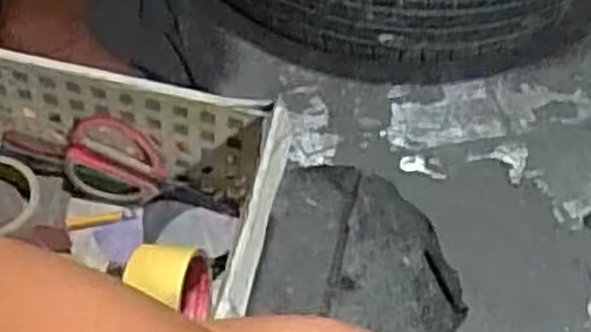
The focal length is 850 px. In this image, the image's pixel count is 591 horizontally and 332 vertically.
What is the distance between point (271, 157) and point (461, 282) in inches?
8.71

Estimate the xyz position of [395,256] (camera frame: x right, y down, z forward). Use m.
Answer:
(0.089, 0.081, 0.767)

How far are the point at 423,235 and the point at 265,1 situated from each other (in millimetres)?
295

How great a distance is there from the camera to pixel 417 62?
2.884 ft

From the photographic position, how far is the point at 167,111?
2.357 feet

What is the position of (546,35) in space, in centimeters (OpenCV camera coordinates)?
(25.7, -13.4, 88.3)

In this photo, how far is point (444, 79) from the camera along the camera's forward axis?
0.90m

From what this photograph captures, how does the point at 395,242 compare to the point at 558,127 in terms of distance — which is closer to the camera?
the point at 395,242

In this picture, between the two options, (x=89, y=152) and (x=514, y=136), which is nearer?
(x=89, y=152)

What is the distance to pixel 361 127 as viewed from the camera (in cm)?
86.1

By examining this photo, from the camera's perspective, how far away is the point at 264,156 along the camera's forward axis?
645mm

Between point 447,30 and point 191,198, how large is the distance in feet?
0.97

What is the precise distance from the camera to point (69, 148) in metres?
0.77

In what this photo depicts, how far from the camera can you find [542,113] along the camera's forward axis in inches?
34.54

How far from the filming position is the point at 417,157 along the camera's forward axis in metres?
0.84

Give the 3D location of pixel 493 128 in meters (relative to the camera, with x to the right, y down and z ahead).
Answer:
(0.199, -0.038, 0.865)

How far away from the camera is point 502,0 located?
2.642ft

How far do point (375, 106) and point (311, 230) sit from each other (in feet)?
0.55

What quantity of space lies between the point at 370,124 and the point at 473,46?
0.13m

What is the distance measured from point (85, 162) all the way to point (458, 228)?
0.34 meters

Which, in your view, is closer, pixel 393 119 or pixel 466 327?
pixel 466 327
